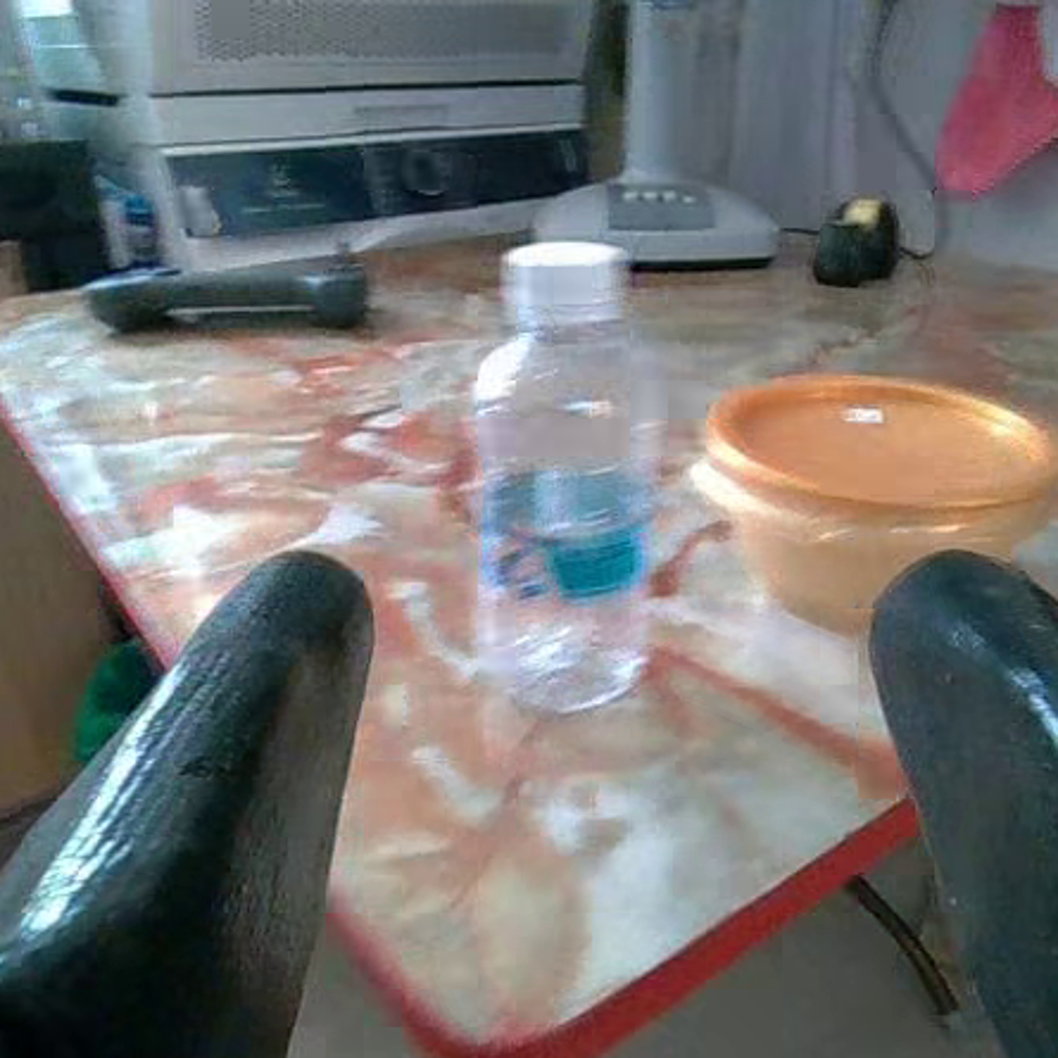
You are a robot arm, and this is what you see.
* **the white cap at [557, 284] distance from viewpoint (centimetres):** 26
